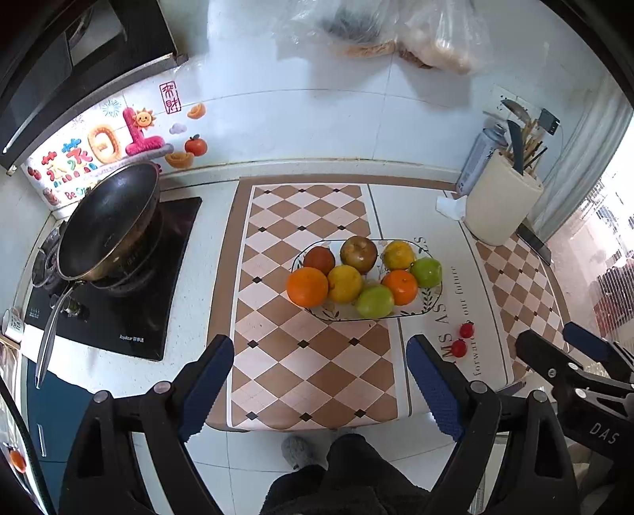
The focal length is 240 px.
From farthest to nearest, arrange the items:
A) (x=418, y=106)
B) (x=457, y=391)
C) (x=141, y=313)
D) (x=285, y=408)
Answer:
(x=418, y=106), (x=141, y=313), (x=285, y=408), (x=457, y=391)

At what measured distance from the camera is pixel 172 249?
0.467 metres

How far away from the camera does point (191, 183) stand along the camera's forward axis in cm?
57.7

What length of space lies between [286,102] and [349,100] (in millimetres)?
136

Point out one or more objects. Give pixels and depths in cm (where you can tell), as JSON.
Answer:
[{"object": "oval plate", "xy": [429, 300], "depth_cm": 40.6}, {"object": "black wok", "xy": [108, 226]}]

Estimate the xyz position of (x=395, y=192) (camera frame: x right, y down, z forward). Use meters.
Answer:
(0.197, -0.197, 0.581)

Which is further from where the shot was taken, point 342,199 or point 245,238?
point 342,199

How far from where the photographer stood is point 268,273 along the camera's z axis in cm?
45.0

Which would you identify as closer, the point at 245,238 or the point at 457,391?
the point at 457,391

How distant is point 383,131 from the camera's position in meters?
0.503

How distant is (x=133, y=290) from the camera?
16.12 inches

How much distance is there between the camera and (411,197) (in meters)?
0.574

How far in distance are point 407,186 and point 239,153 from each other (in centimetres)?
44.4

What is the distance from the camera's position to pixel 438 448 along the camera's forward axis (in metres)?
0.866

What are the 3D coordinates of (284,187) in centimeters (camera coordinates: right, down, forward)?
(-8.5, -20.3, 57.4)

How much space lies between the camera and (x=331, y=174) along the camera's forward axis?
1.975 feet

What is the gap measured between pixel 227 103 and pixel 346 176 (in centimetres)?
35.1

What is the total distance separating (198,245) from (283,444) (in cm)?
94.3
